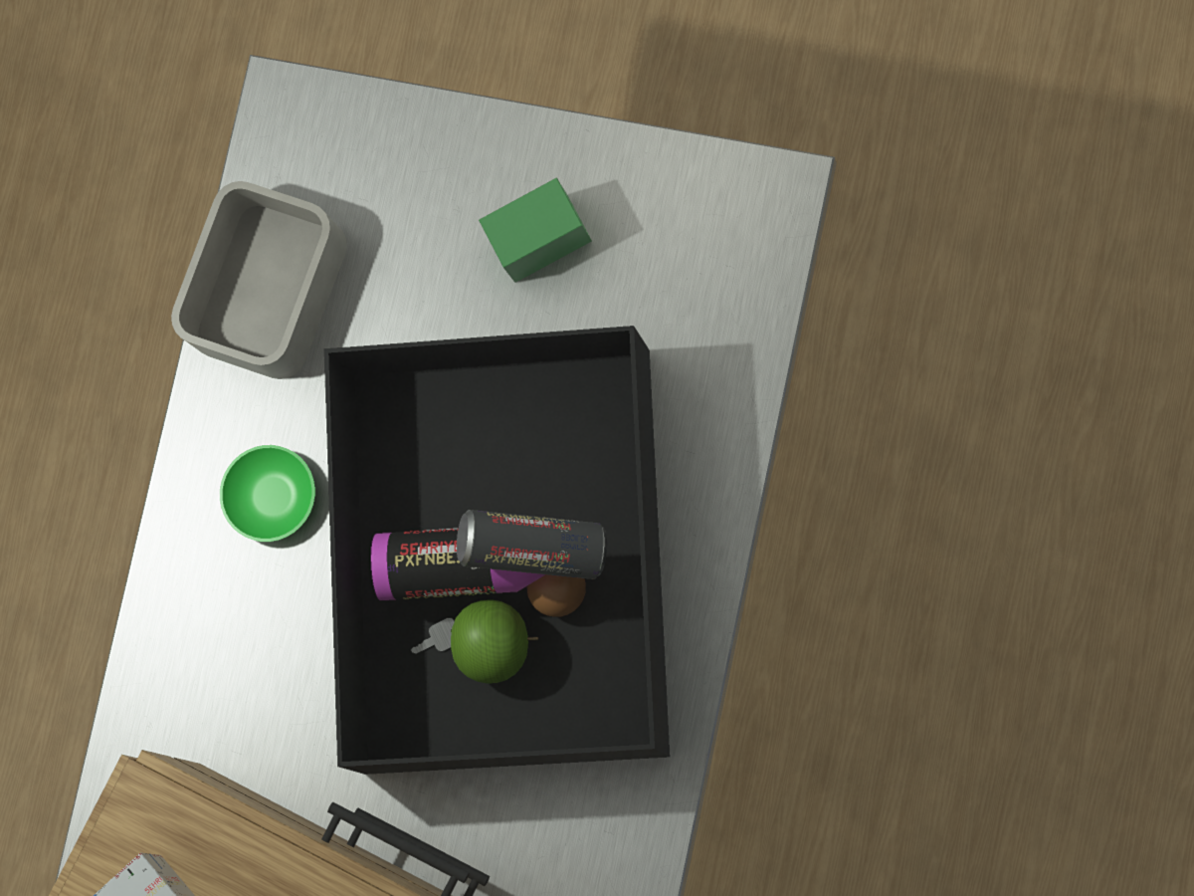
The depth of the bowl @ (267, 493) is 3.12 m.
Of the can @ (531, 545) and the surface at (937, 766), the camera is farther from the surface at (937, 766).
The real-world distance between the ball @ (556, 594) and the can @ (531, 545) is approximately 0.11 m.
